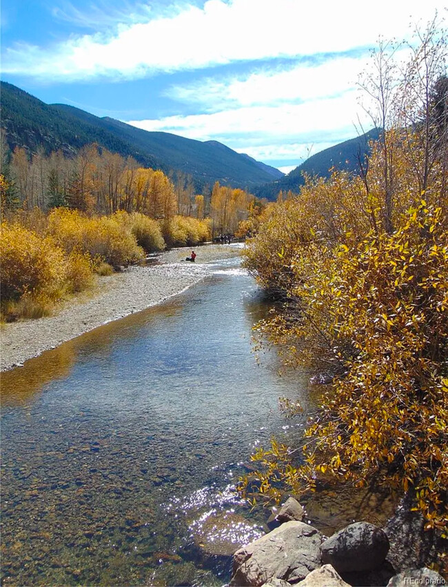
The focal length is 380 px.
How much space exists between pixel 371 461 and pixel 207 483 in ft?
10.2

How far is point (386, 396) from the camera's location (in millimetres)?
4863

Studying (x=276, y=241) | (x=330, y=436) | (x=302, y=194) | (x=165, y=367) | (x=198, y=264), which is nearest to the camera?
(x=330, y=436)

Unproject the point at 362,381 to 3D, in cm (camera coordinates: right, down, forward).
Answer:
(170, 107, 471)

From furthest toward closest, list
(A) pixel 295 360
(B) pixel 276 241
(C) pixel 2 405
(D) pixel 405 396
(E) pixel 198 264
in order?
(E) pixel 198 264 → (B) pixel 276 241 → (C) pixel 2 405 → (A) pixel 295 360 → (D) pixel 405 396

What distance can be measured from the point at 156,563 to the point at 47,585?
1.48m

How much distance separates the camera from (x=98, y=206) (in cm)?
7538

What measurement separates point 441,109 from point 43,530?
35.2 ft

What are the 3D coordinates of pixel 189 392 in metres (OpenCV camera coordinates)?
(-0.98, 2.84, 11.07)

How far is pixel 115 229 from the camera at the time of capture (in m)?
38.8

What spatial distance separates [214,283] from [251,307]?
379 inches

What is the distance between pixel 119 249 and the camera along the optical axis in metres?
37.5

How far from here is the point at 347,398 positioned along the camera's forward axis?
543cm

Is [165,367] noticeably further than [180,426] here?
Yes

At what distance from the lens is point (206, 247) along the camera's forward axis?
6525 cm

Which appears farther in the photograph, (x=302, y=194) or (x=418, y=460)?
(x=302, y=194)

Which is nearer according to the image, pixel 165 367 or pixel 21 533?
pixel 21 533

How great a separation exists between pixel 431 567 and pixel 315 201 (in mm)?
10916

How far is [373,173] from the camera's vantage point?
9.15 metres

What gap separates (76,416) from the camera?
9.84 m

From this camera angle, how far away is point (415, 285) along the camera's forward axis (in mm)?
5102

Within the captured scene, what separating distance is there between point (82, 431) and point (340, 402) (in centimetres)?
649

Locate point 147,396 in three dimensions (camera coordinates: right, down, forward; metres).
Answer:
(-2.16, 2.93, 10.90)
